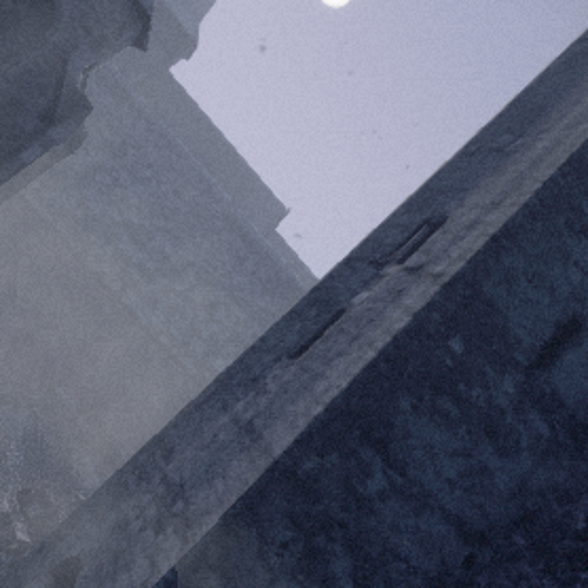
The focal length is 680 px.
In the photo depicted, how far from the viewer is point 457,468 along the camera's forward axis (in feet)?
22.5

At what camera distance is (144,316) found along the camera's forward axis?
25920 millimetres

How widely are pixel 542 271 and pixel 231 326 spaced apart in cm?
2270

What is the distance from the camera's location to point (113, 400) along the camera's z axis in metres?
25.2

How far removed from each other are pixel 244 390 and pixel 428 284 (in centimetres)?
272

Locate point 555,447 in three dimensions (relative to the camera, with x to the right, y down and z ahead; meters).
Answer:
(2.79, 1.59, 7.16)

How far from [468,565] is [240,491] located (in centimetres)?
249

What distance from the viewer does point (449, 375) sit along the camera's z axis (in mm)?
6737

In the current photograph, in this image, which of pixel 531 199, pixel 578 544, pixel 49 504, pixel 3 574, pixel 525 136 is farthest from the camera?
pixel 49 504

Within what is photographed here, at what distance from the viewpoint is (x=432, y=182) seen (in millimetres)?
9711

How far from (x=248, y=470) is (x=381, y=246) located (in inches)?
145

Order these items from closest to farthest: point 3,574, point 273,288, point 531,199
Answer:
point 531,199, point 3,574, point 273,288

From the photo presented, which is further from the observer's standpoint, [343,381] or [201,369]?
[201,369]

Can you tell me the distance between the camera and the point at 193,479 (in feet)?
24.1

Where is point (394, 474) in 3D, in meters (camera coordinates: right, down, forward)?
(1.00, 1.69, 6.67)

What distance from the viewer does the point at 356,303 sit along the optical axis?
315 inches

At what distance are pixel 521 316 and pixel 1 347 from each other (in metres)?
15.4

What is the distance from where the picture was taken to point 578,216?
6997 millimetres

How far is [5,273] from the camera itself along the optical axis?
24577 mm

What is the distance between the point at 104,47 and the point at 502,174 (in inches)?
339

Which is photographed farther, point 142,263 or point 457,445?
point 142,263

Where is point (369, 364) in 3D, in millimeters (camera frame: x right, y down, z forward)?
(740, 634, 6492)

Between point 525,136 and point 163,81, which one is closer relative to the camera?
point 525,136
